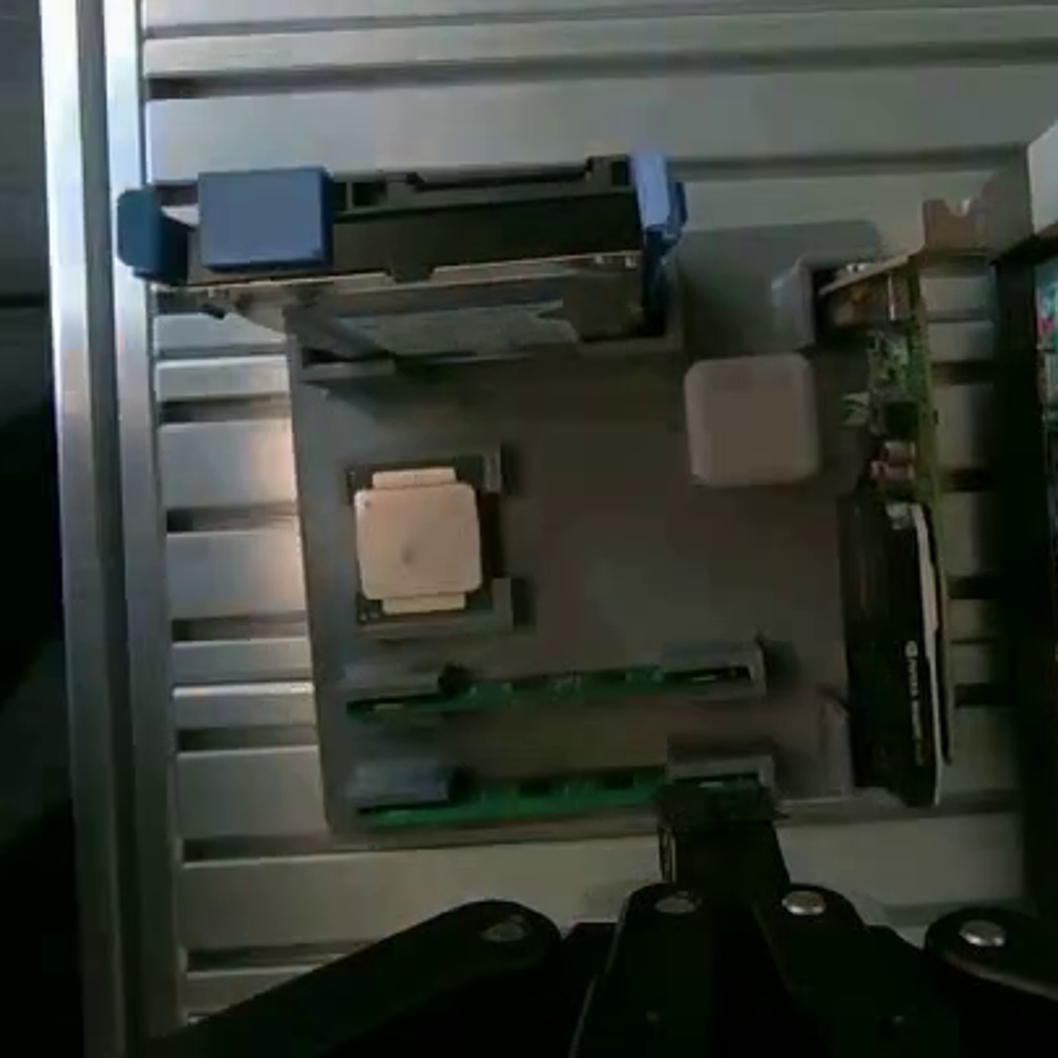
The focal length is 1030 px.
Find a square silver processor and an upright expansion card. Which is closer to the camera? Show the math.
Square silver processor: at (413, 535), depth ≈ 35.3 cm
Upright expansion card: at (900, 590), depth ≈ 29.6 cm
Depths: 29.6 < 35.3
Closer: upright expansion card
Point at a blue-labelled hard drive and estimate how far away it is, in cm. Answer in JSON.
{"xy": [418, 235], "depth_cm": 22.1}
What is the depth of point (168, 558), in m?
0.373
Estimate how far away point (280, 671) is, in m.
0.373
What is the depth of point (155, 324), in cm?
37.5
